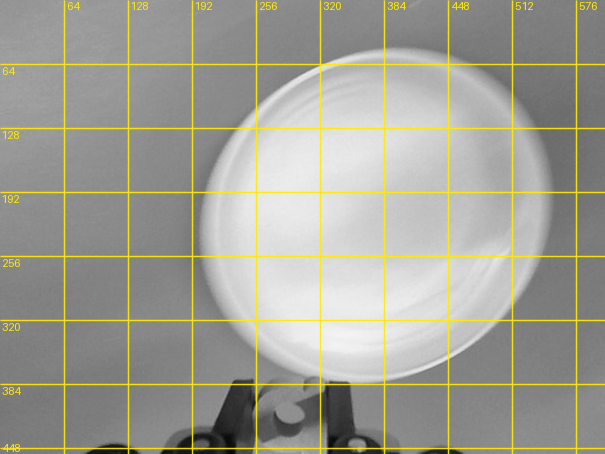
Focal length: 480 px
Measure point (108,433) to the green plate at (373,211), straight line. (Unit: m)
0.238 metres
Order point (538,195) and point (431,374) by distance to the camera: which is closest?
point (538,195)
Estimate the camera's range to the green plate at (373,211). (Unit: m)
0.288 metres
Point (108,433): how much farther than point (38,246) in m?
0.048 metres
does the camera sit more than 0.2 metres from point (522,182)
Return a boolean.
true
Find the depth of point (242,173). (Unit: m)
0.268 metres
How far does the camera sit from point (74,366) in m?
0.311 metres
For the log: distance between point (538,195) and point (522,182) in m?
0.012 metres
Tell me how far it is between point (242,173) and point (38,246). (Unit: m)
0.128 metres
